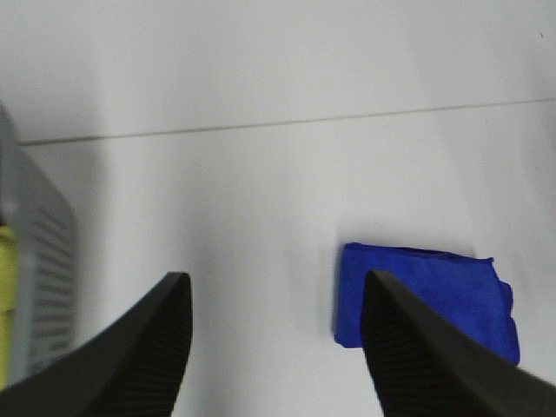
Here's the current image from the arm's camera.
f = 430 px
Tell me the distance from the camera to the spot at pixel (x=99, y=20). I need it in inches.
20.4 inches.
Give an estimate of the distance between the spot at pixel (x=523, y=122) and the spot at pixel (x=48, y=210). I need it in inches.
22.1 inches.
Depth comparison between the spot at pixel (x=48, y=210) and the spot at pixel (x=266, y=226): which is farther?
The spot at pixel (x=266, y=226).
What's the distance from my viewpoint to the spot at pixel (x=523, y=122) (inches)?
22.2 inches.
What is the distance between the spot at pixel (x=481, y=237) and the spot at pixel (x=107, y=125), measured point to point (inches)?
17.6 inches.
Determine whether the spot at pixel (x=107, y=125) is located at a distance greater than 10 inches from the camera. Yes or no?
Yes.
